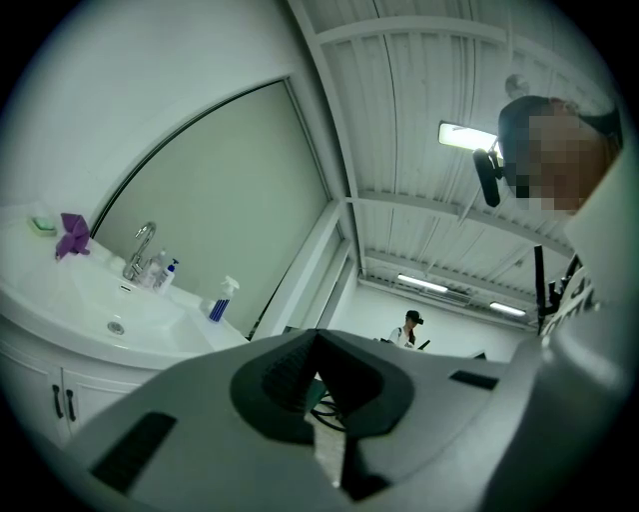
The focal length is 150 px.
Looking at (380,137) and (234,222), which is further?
(380,137)

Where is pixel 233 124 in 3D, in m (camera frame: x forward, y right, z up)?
(0.740, -0.560, 0.875)

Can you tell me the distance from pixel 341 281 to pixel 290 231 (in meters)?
2.165

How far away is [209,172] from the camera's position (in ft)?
2.431

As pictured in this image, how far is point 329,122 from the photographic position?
1320mm

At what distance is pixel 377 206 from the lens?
2228 mm

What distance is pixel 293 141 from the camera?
1.233 metres

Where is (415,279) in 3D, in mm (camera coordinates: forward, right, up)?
(2978, 2193, -539)

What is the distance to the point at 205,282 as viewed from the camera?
2.976ft

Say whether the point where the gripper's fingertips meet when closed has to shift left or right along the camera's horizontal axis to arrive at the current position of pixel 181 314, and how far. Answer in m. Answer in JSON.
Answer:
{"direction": "left", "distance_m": 0.605}

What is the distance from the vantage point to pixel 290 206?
4.830 ft

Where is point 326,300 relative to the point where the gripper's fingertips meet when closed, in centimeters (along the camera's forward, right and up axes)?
(236.2, 16.0, -70.9)

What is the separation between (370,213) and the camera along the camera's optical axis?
2.434 m

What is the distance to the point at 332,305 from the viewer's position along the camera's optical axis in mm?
3177

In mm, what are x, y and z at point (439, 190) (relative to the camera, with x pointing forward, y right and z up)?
(1497, 1538, 812)

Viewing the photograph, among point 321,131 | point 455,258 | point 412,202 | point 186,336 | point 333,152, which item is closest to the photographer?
point 186,336

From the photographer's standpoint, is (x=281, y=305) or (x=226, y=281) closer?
(x=226, y=281)

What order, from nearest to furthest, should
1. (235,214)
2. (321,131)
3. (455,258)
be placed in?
(235,214) → (321,131) → (455,258)

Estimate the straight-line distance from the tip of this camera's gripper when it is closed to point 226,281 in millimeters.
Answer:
770

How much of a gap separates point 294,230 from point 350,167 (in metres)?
1.036

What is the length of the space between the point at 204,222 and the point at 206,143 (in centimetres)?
49.1

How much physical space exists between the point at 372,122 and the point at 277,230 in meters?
1.515

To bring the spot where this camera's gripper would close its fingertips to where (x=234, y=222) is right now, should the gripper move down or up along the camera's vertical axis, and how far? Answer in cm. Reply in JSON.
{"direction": "up", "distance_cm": 29.1}

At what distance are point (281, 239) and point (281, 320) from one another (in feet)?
2.821

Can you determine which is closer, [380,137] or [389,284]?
[380,137]

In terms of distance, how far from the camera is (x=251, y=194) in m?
1.054

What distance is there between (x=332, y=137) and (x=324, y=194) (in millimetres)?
745
